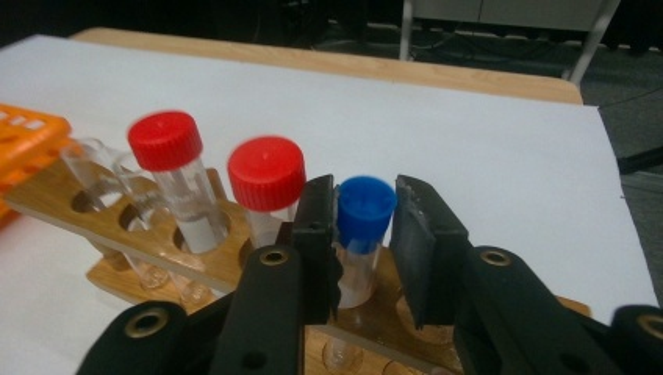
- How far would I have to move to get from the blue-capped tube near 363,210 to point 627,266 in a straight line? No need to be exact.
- 21 centimeters
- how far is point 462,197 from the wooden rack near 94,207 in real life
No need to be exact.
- 23 centimeters
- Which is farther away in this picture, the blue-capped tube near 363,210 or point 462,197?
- point 462,197
